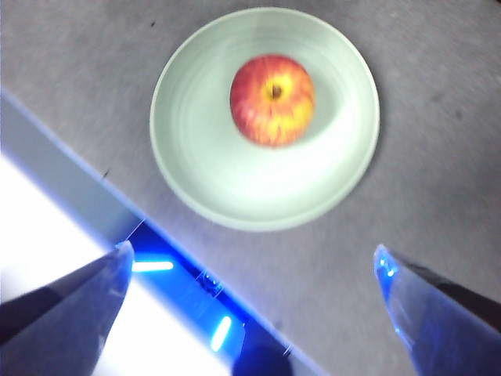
State whether the apple appears left or right of the gripper. Answer in JSON. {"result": "right"}
Compared with the jaws, is the pale green round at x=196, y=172 on the left or the right? Answer in JSON. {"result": "left"}
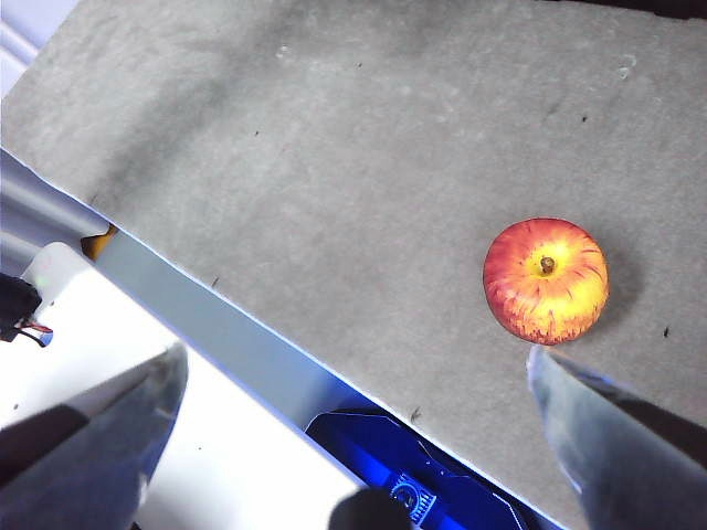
State whether the apple appears left or right of the gripper. Answer in JSON. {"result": "right"}
